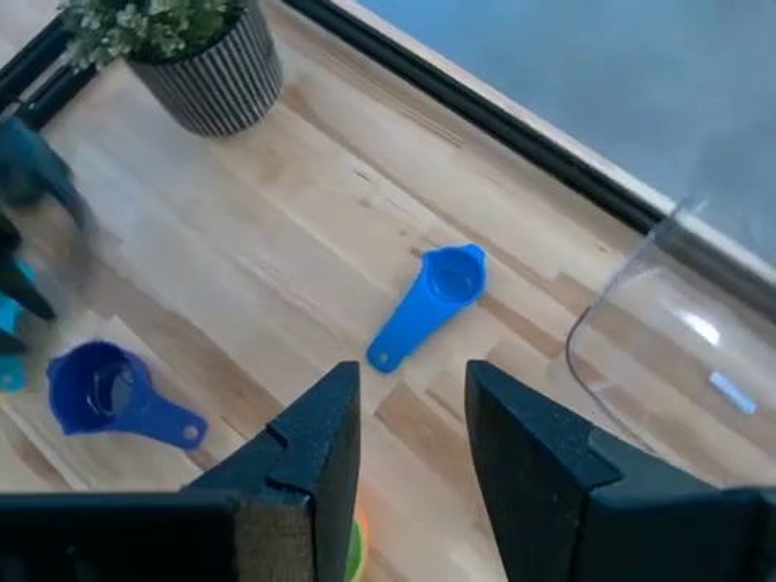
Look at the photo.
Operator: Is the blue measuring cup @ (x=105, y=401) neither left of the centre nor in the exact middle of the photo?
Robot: no
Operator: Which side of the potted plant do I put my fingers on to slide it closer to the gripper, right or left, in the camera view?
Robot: left
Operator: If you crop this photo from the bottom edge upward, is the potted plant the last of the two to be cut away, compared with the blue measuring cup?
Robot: yes
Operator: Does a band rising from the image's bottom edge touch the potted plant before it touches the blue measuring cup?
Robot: no
